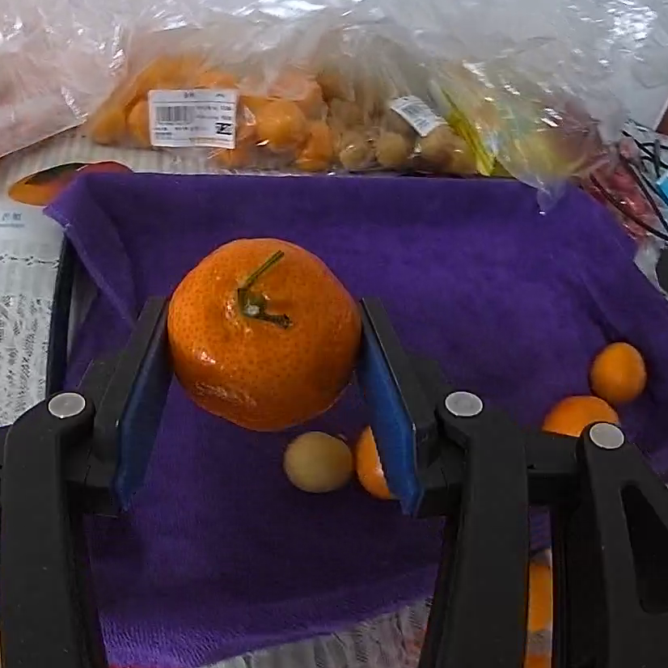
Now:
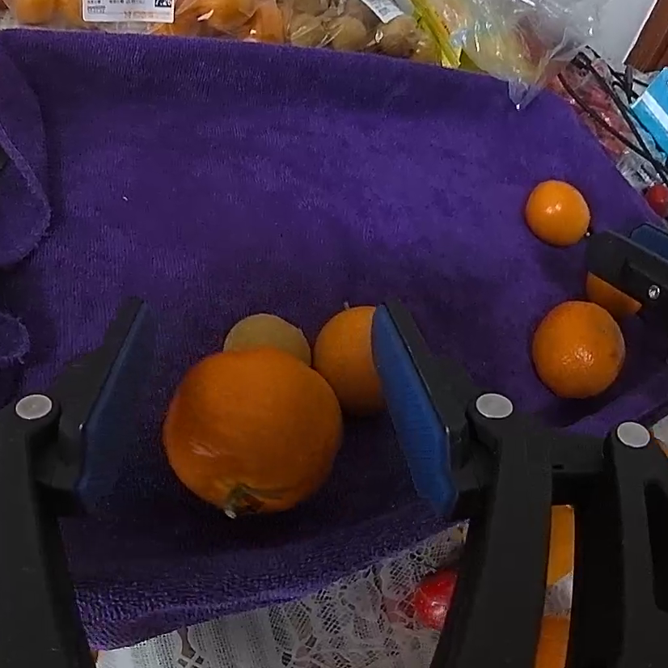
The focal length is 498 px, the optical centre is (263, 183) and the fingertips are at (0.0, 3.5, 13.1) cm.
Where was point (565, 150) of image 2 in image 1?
[587, 245]
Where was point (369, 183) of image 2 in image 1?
[404, 294]
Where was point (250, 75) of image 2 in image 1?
[301, 204]
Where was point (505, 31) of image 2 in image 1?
[531, 141]
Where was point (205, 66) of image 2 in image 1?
[261, 199]
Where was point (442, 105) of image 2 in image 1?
[474, 214]
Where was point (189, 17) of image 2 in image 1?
[248, 143]
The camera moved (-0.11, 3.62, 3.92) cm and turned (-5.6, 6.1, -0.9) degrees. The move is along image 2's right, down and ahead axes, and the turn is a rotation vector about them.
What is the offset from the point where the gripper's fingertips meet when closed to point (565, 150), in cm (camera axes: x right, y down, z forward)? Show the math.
Same point in image 1: (587, 245)
Lens distortion: too large to triangulate
Depth by eye ≈ 26.7 cm
Right of the camera ≈ 18.7 cm
Down from the camera ≈ -2.0 cm
Offset = (right, down, depth) - fingertips = (18.7, -2.0, 26.7) - (0.0, 3.5, 13.1) = (18.7, -5.5, 13.6) cm
If I closed now, would that point be between the fingertips? no
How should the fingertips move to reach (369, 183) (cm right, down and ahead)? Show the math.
Same point in image 1: (404, 294)
Lens distortion: too large to triangulate
Depth by eye ≈ 22.7 cm
Right of the camera = (x - centre x) × depth / focal length = (369 - 263) × 22.7 / 498 = 4.8 cm
Down from the camera = (y - centre y) × depth / focal length = (183 - 183) × 22.7 / 498 = 0.0 cm
Offset = (right, down, depth) - fingertips = (4.8, 0.0, 22.7) - (0.0, 3.5, 13.1) = (4.8, -3.5, 9.6) cm
If I closed now, would that point be between the fingertips? no
